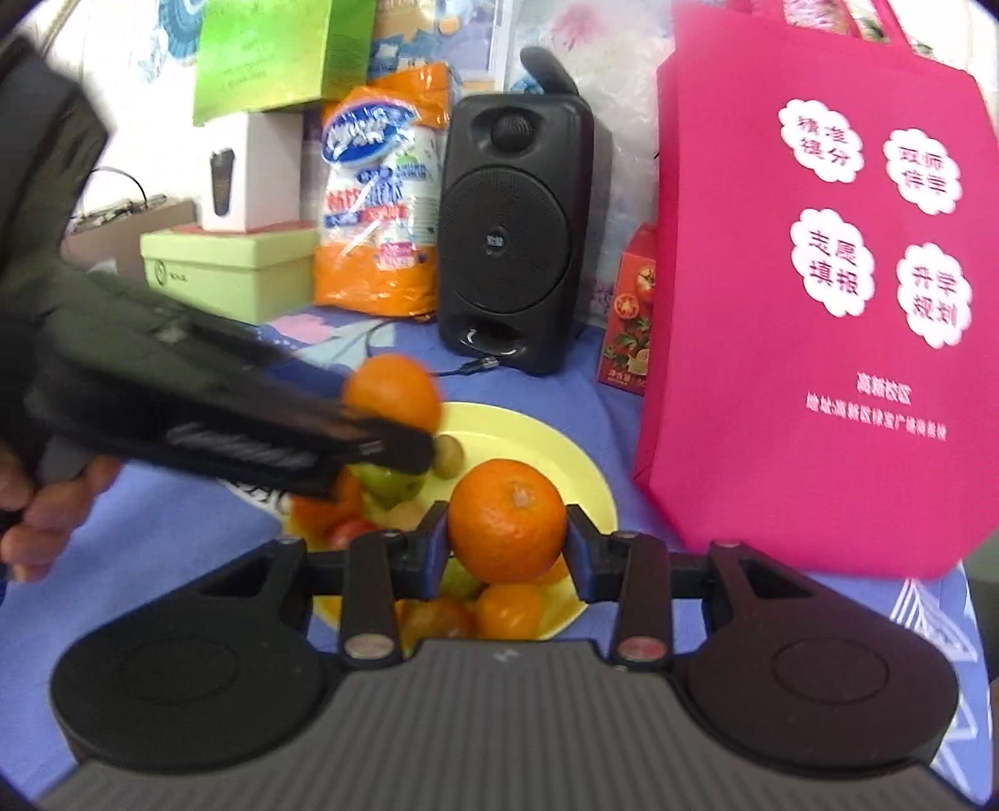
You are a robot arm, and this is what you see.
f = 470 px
depth reading for the yellow plate: 31.8 centimeters
width (the orange located at (504, 511)): 3.2 centimeters
nearer item, the orange located at (504, 511) vs the green fruit located at (390, 488): the orange
